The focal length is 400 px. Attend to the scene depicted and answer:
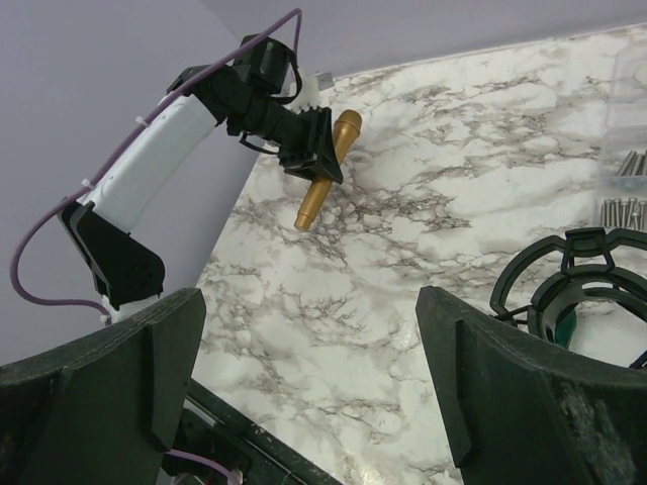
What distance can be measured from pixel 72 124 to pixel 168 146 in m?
0.356

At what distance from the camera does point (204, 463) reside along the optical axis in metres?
0.597

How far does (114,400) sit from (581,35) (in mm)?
735

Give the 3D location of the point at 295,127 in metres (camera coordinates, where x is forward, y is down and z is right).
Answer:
(0.589, -0.174, -0.045)

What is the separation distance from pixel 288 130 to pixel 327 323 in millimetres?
298

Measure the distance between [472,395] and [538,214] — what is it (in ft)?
1.563

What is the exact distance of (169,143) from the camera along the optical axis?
0.467m

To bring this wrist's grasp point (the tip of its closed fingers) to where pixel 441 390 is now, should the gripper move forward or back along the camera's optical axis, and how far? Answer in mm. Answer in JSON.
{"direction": "back", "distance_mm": 27}

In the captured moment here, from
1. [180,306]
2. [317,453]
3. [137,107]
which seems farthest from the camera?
[137,107]

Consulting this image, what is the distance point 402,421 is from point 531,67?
55.4cm

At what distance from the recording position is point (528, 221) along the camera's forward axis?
0.507 meters

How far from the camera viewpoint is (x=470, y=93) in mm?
653

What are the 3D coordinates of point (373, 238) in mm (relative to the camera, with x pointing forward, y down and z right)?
(638, -9, 76)

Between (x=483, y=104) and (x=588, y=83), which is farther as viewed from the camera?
(x=483, y=104)

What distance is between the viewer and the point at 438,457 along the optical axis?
0.451 meters

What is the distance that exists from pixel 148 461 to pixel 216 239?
2.816ft

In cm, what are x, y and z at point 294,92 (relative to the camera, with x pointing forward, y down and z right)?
(59.9, -23.0, -4.8)

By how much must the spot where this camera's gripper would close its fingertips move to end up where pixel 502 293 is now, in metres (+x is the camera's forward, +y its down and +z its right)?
(0.057, 0.006, 0.098)

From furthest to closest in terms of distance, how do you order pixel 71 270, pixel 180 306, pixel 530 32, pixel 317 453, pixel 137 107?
pixel 137 107
pixel 71 270
pixel 530 32
pixel 317 453
pixel 180 306

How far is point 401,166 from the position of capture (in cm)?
67.0

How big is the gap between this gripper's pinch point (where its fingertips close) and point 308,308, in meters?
0.512

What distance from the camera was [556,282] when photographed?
17.9 cm

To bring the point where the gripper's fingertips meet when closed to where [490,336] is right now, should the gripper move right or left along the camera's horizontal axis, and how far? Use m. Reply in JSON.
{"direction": "right", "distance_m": 0.044}

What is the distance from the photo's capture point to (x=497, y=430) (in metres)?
0.082

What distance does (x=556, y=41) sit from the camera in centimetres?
60.0

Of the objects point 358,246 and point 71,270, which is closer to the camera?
point 358,246

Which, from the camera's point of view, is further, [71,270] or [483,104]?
[71,270]
